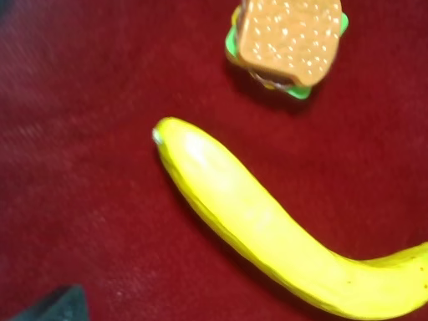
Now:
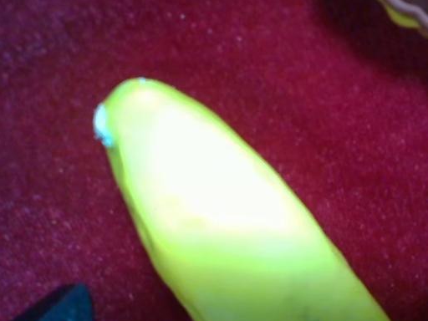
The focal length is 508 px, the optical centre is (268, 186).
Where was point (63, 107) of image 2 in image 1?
[133, 136]
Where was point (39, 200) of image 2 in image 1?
[125, 177]
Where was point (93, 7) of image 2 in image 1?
[142, 95]
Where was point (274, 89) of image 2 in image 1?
[220, 120]
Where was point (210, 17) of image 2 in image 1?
[189, 93]
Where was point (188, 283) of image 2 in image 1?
[195, 190]
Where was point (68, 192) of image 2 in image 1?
[137, 173]
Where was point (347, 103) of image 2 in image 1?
[253, 123]
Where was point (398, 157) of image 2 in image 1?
[280, 145]
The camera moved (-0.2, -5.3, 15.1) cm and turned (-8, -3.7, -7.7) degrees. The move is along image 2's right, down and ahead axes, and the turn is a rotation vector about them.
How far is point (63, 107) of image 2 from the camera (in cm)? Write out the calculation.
Match in image 1: (133, 136)
Lens distortion: small
Without the rotation = (133, 136) rotated by (8, 3.7, 7.7) degrees = (177, 49)
Shift in x = 177 − 63 = 114 px
Pixels from centre = 177 − 268 = -91 px
Depth = (focal length × move right − pixels from centre × move ahead) ÷ shift = (508 × (-0.2) − (-91) × 15.1) ÷ 114 = (-101.6 − (-1374.1)) ÷ 114 = 1272.5 ÷ 114 = 11.2 cm
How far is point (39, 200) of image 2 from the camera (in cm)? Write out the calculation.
Match in image 1: (125, 177)
Lens distortion: small
Without the rotation = (125, 177) rotated by (8, 3.7, 7.7) degrees = (165, 89)
Shift in x = 165 − 39 = 126 px
Pixels from centre = 165 − 268 = -103 px
Depth = (focal length × move right − pixels from centre × move ahead) ÷ shift = (508 × (-0.2) − (-103) × 15.1) ÷ 126 = (-101.6 − (-1555.3)) ÷ 126 = 1453.7 ÷ 126 = 11.5 cm
